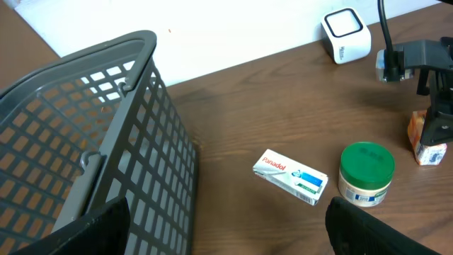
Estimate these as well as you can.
the white Panadol box at column 290, row 174/the white barcode scanner at column 347, row 35 closer to camera: the white Panadol box
the white Panadol box at column 290, row 174 grip opening: 5.3 centimeters
the white Panadol box at column 290, row 174 max extent: 11.9 centimeters
depth to the small orange box at column 428, row 154: 34.4 centimeters
farther object (the basket at column 71, row 107 | the green-lidded jar at column 367, row 165): the basket
